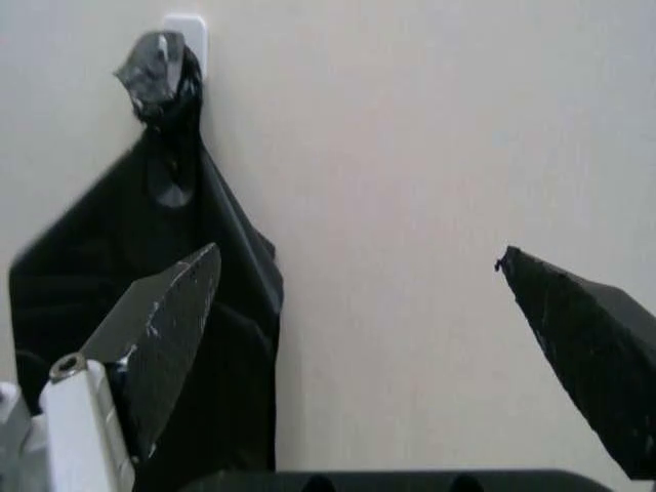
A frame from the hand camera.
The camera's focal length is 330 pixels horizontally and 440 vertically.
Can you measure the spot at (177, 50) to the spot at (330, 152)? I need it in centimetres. 15.8
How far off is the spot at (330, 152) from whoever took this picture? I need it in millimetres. 333
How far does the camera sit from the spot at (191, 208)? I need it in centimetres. 34.1
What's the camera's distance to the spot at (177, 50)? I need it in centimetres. 30.5
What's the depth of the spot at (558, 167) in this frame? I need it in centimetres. 30.1
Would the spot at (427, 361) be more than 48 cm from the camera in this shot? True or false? False
